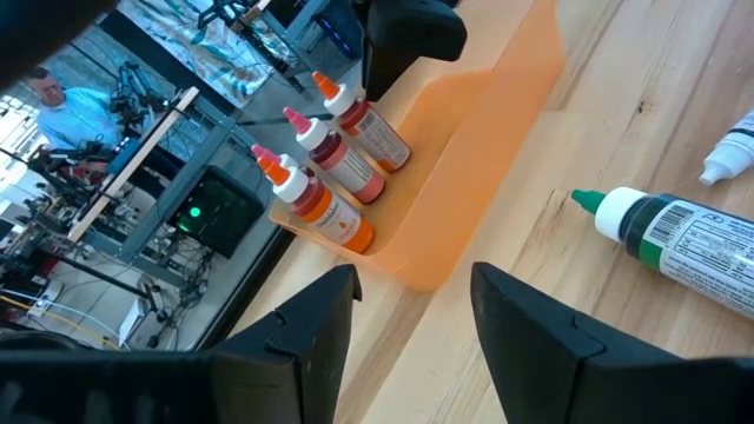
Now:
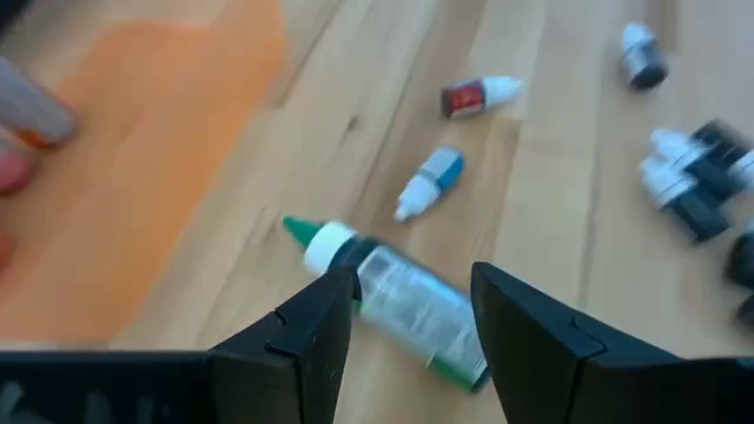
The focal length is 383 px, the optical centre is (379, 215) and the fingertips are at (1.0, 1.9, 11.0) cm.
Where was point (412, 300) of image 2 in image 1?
[725, 244]
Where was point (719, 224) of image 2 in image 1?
out of view
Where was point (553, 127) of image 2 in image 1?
out of view
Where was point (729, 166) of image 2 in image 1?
out of view
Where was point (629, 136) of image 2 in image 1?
out of view
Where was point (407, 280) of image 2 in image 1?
[715, 227]
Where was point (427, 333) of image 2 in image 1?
[748, 273]
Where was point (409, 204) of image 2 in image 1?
[718, 167]
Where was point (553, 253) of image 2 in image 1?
out of view
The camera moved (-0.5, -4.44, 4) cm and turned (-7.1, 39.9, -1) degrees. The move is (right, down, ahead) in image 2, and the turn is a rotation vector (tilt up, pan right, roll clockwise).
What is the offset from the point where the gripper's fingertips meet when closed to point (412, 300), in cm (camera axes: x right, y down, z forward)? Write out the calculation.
Same point in image 1: (725, 244)
Lens distortion: small
With the camera's turn undone = (725, 244) rotated by (7.1, -39.9, 1) degrees = (393, 196)
Shift in y = 196 - 300 = -104 px
Pixels from centre = 196 - 215 = -19 px
Depth = (focal length · move down - pixels from centre · move ahead) / shift = (383 · (-4.44) - (-19) · 4) / (-104) = (-1700.52 - (-76)) / (-104) = -1624.52 / (-104) = 15.6 cm
Right of the camera = (x - centre x) · depth / focal length = (412 - 379) · 15.6 / 383 = 1.3 cm
Down from the camera = (y - centre y) · depth / focal length = (300 - 215) · 15.6 / 383 = 3.5 cm
From the fingertips = (right, down, depth) - fingertips = (1.3, 3.5, 15.6) - (1.0, 1.9, 11.0) = (0.3, 1.6, 4.6) cm
If I closed now, would that point be between the fingertips? no
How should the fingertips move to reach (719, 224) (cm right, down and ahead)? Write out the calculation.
Same point in image 1: out of view, so can't triangulate
Estimated depth ≈ 17.8 cm
Right of the camera ≈ 16.0 cm
Down from the camera ≈ 0.4 cm
From the fingertips = (right, down, depth) - fingertips = (16.0, 0.4, 17.8) - (1.0, 1.9, 11.0) = (15.0, -1.5, 6.8) cm
If I closed now, would that point be between the fingertips? no
